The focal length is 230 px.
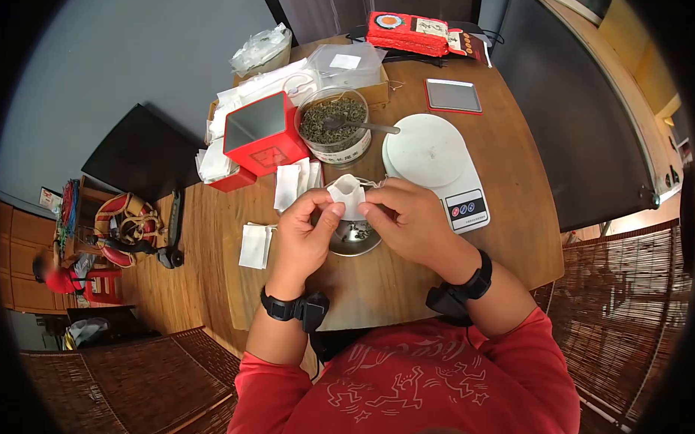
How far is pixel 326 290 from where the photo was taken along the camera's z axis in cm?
38.3

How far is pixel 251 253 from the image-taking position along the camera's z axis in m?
0.401

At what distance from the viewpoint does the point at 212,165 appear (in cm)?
34.9

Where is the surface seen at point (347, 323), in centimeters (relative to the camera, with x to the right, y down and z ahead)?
(0.1, 18.2, 36.5)

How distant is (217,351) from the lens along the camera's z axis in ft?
3.198

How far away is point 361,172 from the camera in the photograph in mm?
409

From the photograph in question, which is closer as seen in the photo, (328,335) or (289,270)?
(289,270)

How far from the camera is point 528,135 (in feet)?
1.176

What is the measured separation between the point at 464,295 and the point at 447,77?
0.444 m

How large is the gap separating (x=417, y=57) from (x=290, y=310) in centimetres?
56.1

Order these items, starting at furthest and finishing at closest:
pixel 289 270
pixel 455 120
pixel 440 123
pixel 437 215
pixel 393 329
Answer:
pixel 393 329 → pixel 455 120 → pixel 440 123 → pixel 289 270 → pixel 437 215

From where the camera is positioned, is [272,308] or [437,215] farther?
[272,308]

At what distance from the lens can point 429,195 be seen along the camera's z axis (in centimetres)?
25.7

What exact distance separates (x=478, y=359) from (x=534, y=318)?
10.8 cm

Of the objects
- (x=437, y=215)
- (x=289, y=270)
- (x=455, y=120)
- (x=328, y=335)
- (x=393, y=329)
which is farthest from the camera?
(x=328, y=335)

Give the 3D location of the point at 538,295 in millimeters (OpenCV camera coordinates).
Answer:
(861, 351, 723)

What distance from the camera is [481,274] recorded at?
252 mm

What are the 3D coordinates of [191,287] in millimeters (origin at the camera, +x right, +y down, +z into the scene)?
(-1013, 457, 1203)

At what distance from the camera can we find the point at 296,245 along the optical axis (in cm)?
27.0

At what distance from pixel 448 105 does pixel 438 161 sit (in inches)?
5.77

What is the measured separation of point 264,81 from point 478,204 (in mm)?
478

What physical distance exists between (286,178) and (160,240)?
64.28 inches

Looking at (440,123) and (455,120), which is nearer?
(440,123)
